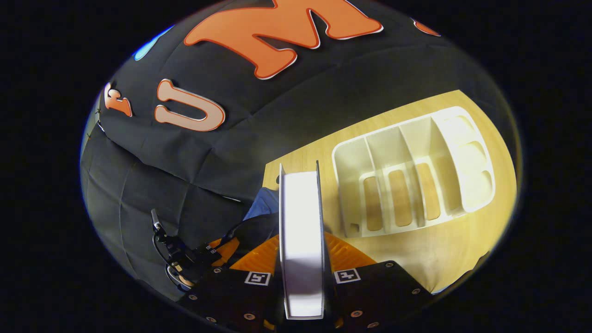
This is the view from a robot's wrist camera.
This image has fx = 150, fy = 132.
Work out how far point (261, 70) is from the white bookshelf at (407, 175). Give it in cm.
~50.3 cm
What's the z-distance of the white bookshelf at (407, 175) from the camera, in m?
~0.337 m
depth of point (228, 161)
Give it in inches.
~29.3 in
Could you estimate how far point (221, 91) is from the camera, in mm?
~324 mm
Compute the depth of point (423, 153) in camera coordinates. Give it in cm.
~29.0 cm
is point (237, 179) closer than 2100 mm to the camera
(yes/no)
yes
